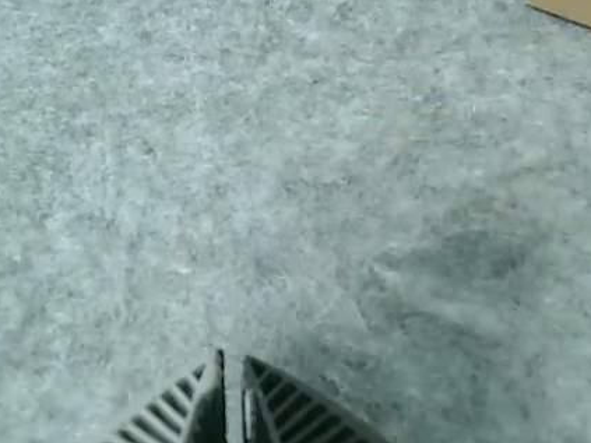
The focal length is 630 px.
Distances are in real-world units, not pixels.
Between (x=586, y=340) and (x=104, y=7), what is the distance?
0.176 meters

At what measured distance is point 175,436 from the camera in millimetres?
100

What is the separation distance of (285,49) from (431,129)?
5.2 cm

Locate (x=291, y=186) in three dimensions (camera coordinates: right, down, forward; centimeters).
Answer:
(-0.1, -1.0, 18.7)

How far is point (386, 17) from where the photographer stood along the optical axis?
0.209 metres

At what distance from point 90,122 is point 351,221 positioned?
84 mm

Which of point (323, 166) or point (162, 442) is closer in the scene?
point (162, 442)

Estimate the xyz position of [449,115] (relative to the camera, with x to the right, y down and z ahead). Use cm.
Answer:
(4.7, -3.2, 19.6)

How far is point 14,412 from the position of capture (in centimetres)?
16.3

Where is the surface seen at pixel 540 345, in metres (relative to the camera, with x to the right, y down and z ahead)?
(0.066, 0.033, 0.170)

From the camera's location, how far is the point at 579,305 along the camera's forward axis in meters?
0.174

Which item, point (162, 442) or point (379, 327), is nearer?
point (162, 442)

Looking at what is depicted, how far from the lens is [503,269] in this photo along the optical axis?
17.8 centimetres

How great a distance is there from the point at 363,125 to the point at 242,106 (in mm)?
38

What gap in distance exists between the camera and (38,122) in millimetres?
193

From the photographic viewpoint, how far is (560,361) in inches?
6.64

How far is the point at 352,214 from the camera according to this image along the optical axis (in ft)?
0.603

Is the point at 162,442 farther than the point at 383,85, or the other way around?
the point at 383,85

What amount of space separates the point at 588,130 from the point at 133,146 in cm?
13.6

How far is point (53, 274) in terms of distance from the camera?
176 mm

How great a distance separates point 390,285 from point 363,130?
0.049 meters
